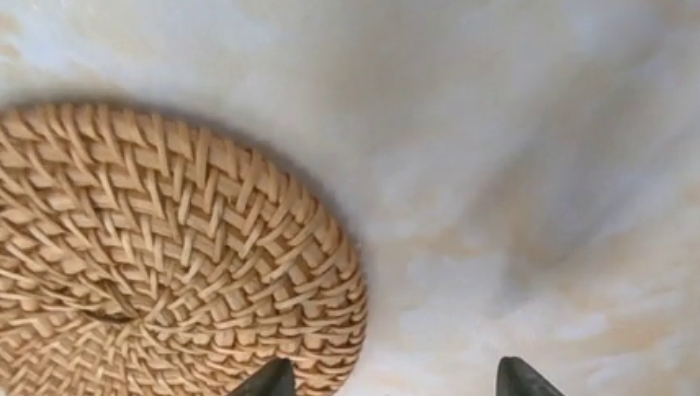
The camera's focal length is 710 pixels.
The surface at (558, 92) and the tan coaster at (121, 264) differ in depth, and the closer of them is the surface at (558, 92).
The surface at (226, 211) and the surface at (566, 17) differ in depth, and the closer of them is the surface at (566, 17).
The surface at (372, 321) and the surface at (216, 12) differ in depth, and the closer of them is the surface at (216, 12).
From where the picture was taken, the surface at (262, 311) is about 15.5 centimeters away.
